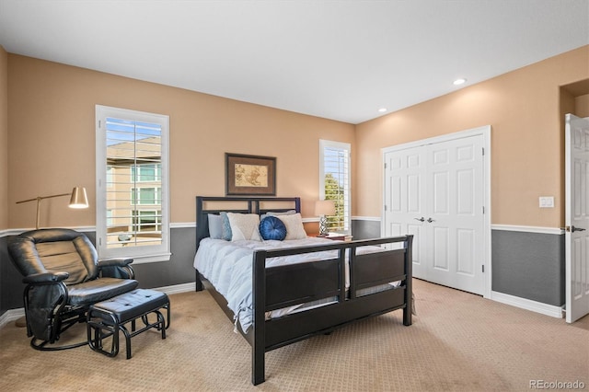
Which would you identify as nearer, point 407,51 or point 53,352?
point 53,352

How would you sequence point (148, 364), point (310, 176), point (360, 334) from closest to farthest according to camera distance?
point (148, 364)
point (360, 334)
point (310, 176)

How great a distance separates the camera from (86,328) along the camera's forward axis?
2646 mm

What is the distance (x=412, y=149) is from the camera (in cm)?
467

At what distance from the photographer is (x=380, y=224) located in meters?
5.26

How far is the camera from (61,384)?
77.0 inches

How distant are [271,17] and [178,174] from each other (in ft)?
7.86

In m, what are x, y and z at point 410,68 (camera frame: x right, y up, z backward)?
(1.39, 1.52, -3.36)

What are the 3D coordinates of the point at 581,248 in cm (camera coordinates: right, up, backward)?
(316, -58, -310)

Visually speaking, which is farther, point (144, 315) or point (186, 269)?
point (186, 269)

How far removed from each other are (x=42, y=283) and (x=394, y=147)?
493cm

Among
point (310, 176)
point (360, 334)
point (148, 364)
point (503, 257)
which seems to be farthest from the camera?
point (310, 176)

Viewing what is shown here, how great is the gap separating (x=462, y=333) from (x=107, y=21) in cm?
433

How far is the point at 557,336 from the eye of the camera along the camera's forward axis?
2.63 meters

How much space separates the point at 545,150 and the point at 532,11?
1578mm

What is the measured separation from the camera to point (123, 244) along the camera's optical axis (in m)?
3.56

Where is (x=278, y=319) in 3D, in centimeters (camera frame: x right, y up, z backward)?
(-12, -92, -210)

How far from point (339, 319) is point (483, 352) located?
1.23 metres

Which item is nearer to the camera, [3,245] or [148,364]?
[148,364]

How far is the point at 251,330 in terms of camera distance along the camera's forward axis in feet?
6.67

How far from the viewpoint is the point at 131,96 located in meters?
3.64

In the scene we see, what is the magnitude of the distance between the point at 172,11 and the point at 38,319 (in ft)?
9.36

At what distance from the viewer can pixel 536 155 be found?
3.27 m
